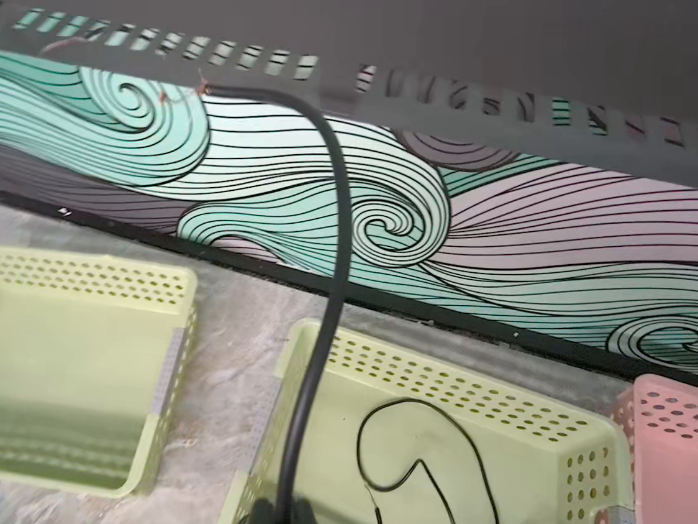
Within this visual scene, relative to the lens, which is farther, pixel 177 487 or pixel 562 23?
pixel 177 487

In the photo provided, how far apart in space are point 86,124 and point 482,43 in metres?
0.462

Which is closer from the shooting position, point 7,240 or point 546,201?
point 546,201

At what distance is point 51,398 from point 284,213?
322 millimetres

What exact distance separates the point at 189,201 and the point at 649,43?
1.521 feet

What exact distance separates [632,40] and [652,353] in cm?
49.4

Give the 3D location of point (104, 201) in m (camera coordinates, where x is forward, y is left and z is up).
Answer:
(0.541, 0.341, 0.079)

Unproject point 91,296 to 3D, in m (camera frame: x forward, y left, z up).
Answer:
(0.460, 0.311, -0.039)

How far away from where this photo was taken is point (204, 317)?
1.577ft

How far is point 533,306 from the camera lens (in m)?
0.521

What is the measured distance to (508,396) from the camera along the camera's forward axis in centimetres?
40.4

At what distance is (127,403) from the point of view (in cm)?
40.9

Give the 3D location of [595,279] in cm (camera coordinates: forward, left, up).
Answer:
(47.3, -24.4, -1.9)

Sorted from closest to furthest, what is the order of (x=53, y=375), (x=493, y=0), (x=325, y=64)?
(x=493, y=0) < (x=325, y=64) < (x=53, y=375)

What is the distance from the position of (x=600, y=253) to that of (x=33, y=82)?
607mm

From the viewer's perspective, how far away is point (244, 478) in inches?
12.54

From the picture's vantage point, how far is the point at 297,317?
0.497 meters

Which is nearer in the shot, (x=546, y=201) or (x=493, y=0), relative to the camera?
(x=493, y=0)

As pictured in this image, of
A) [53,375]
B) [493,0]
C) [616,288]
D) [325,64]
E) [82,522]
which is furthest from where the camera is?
[616,288]

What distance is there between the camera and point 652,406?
435mm

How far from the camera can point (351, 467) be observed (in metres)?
0.409

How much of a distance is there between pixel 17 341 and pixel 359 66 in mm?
493

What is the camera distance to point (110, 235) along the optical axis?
1.772ft
